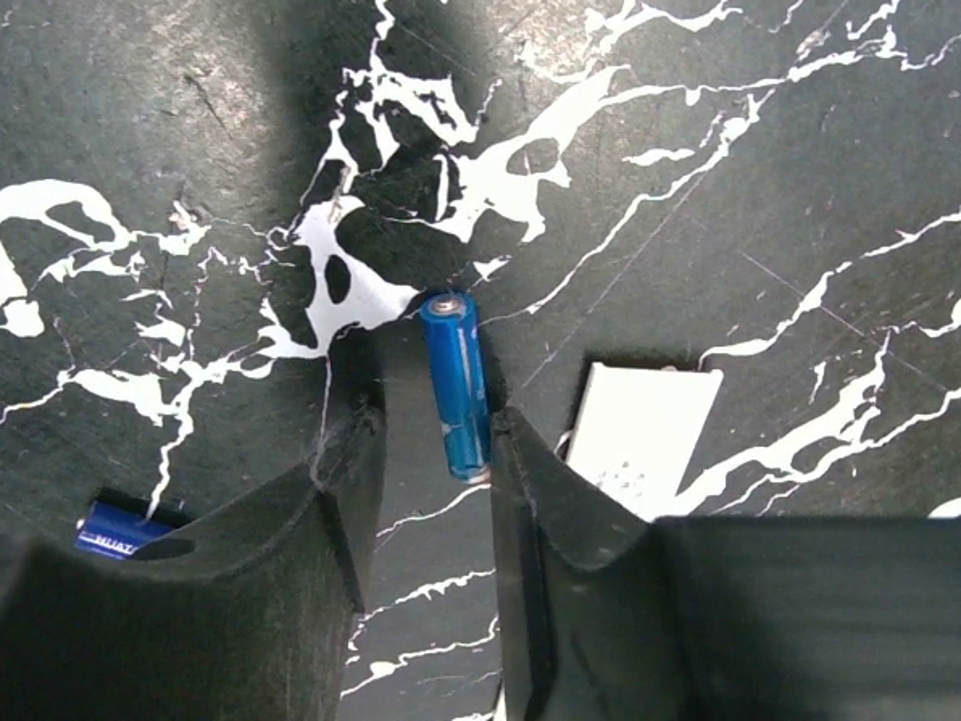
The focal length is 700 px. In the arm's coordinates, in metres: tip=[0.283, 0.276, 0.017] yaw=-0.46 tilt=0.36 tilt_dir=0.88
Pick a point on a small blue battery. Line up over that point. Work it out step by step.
Small blue battery: pixel (450, 310)
Where the gripper would land: (432, 423)
Error right in the image ≈ 0.004 m
Error up in the image ≈ 0.029 m
Image right, in the arm's axes = (cos(yaw), sin(yaw)) = (cos(-0.46), sin(-0.46)) = (0.896, -0.444)
Image up, in the arm's axes = (-sin(yaw), cos(yaw)) = (0.444, 0.896)
Move = error right × image right + error up × image up = 0.004 × (0.896, -0.444) + 0.029 × (0.444, 0.896) = (0.016, 0.024) m
Goal = tip + move = (0.283, 0.276) + (0.016, 0.024) = (0.299, 0.300) m
Distance to move = √(0.016² + 0.024²) = 0.029 m
Lined up already (within 0.02 m)? 0.029 ≥ 0.02, so no
